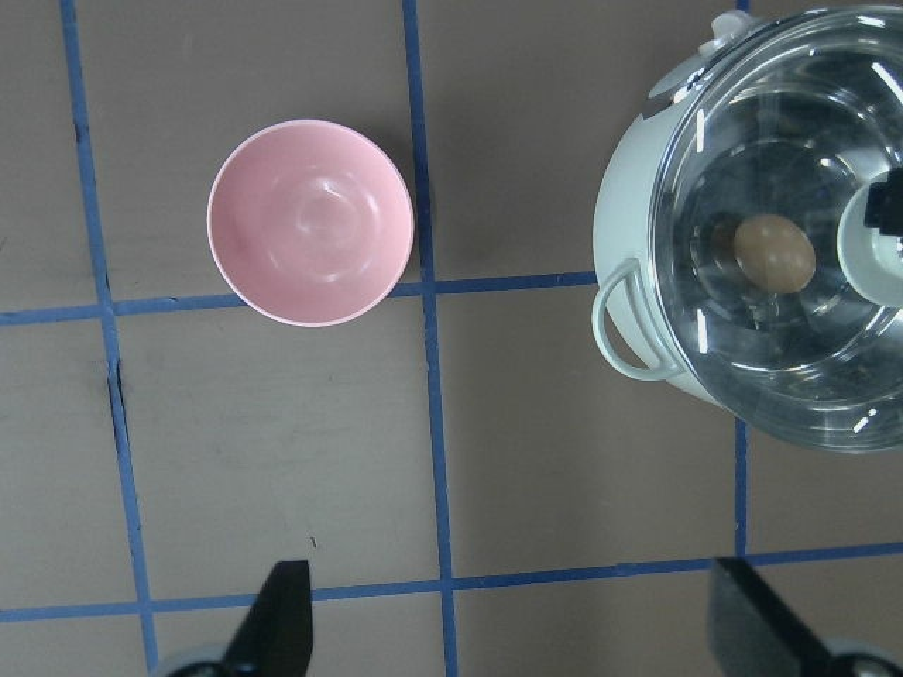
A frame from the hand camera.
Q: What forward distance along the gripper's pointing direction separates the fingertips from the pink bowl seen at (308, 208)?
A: About 0.322 meters, forward only.
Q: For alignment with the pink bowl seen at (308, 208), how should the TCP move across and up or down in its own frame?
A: It's 0.118 meters left and 0.120 meters up.
